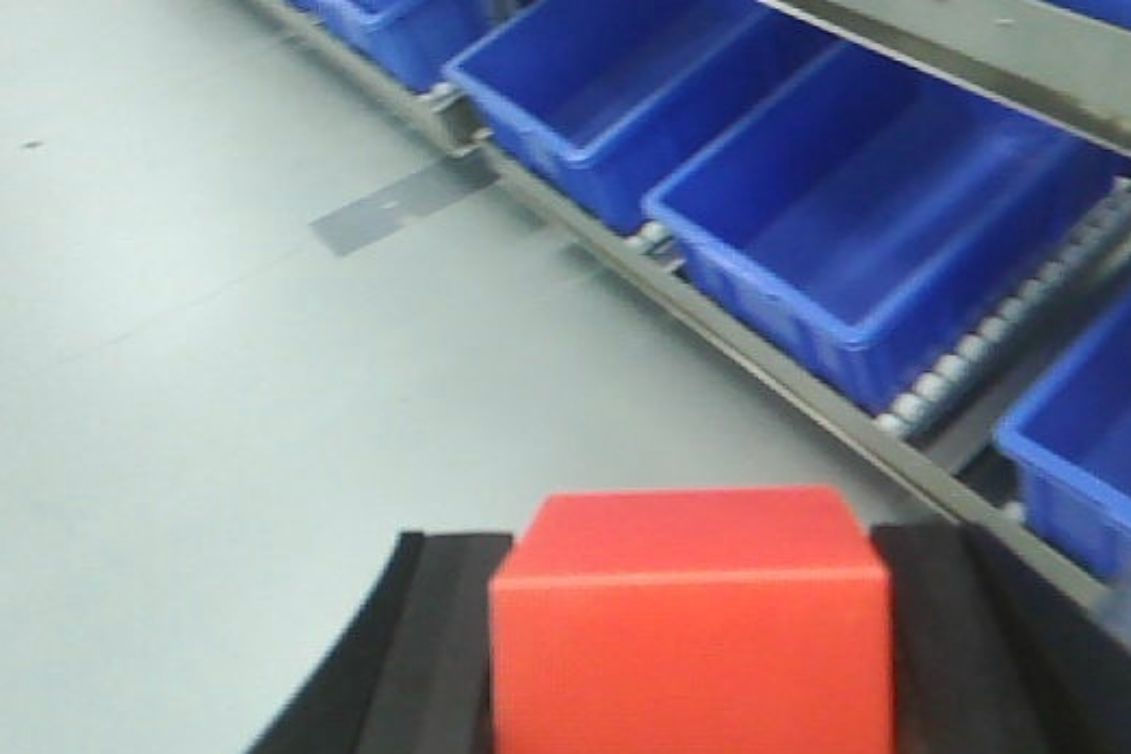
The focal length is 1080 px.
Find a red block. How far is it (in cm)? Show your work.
Position in the image: (692, 666)
Opposite edges: (495, 680), (892, 676)
Size in pixels = √((892 - 495)² + (680 - 676)²) = 397 px
Physical size ≈ 3.4 cm
Depth = focal length · physical size / size in pixels = 1080 · 3.4 / 397 = 9.2 cm
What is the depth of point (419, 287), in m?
1.59
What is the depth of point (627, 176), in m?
1.27
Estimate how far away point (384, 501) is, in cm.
138.9
